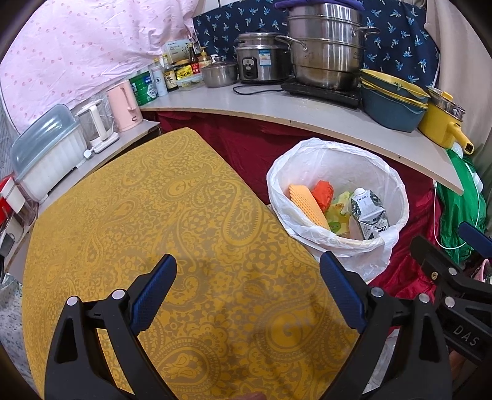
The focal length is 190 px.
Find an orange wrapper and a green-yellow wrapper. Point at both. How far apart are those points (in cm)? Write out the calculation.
Orange wrapper: pixel (323, 191), depth ≈ 37.7 cm
Green-yellow wrapper: pixel (336, 212), depth ≈ 37.1 cm
Gap across the image ≈ 5.4 cm
Depth gap = 37.7 - 37.1 = 0.6 cm
Distance = sqrt(gap across the image^2 + depth gap^2) = sqrt(5.4^2 + 0.6^2) = 5.4 cm
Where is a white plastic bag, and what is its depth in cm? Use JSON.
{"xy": [396, 184], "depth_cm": 26.8}
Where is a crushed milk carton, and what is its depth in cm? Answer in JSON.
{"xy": [367, 213], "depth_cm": 24.2}
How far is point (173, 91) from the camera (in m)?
0.92
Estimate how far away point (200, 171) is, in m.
0.37
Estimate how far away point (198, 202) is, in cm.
30.6
